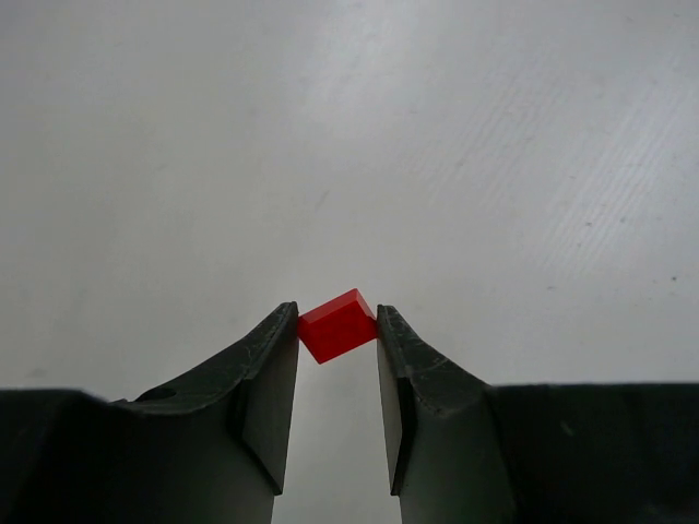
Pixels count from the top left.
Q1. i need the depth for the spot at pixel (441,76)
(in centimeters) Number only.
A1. 24.3

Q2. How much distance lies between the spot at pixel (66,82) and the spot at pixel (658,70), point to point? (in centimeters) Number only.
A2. 34.2

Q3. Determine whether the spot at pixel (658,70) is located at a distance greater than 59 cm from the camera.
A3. no

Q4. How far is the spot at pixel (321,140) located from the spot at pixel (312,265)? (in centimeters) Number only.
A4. 7.5

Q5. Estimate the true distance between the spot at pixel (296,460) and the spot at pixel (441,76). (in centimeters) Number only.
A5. 25.7

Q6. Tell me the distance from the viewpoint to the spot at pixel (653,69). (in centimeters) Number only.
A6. 23.8

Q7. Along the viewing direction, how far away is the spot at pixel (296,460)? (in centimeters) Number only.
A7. 28.5

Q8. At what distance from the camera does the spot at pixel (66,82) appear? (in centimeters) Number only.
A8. 25.1

